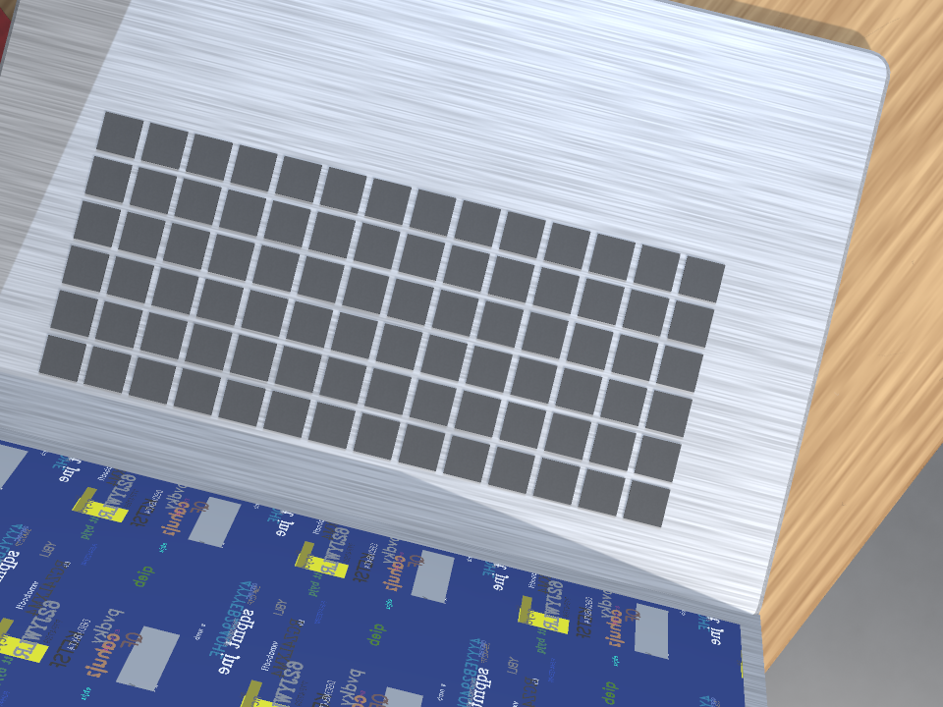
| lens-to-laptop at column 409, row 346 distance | 25.8 inches |
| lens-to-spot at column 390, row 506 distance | 25.7 inches |
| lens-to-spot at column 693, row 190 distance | 25.9 inches |
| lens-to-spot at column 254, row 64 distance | 25.9 inches |
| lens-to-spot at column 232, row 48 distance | 26.0 inches |
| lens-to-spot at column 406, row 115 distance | 25.9 inches |
